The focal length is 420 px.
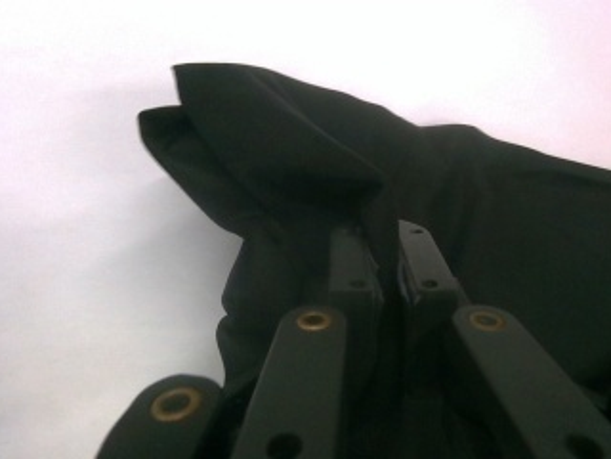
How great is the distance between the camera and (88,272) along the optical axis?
0.155 metres

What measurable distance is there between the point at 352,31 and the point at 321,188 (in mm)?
139

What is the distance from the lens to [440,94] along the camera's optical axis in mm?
224

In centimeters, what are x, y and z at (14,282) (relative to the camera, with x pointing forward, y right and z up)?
(14.9, -10.0, -1.8)

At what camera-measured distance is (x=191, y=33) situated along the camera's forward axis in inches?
7.72

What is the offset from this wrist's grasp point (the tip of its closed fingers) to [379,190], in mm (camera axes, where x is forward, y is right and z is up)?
(6, 3, 19)

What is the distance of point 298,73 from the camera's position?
205 mm

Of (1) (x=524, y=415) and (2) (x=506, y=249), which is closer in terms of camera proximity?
(1) (x=524, y=415)

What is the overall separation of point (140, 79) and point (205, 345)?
0.116 m

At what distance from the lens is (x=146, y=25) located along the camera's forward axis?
0.192 m

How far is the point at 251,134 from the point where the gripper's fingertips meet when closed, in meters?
0.050

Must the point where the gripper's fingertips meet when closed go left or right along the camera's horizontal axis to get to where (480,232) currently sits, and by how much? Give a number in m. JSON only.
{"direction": "right", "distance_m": 0.070}

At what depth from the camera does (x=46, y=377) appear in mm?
143

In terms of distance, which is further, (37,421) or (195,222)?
(195,222)

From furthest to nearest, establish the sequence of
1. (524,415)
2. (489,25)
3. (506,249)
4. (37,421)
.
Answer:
1. (489,25)
2. (506,249)
3. (37,421)
4. (524,415)

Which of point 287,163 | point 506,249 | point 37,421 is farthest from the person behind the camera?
point 506,249

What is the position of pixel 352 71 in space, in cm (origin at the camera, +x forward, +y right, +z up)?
(21.3, 2.4, 8.2)

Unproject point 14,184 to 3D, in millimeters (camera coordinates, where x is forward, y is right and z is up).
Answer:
(159, -106, 16)

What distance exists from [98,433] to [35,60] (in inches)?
5.71

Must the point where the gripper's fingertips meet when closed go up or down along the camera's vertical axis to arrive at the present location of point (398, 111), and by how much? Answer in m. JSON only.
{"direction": "up", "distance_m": 0.069}

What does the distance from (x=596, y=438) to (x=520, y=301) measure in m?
0.168

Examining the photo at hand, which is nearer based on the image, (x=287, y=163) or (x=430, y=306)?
(x=430, y=306)

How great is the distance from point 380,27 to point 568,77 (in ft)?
0.435

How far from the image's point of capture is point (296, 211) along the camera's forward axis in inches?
5.09

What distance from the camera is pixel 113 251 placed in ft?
0.524

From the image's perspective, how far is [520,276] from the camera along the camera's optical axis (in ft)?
0.661

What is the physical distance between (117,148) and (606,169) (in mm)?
269
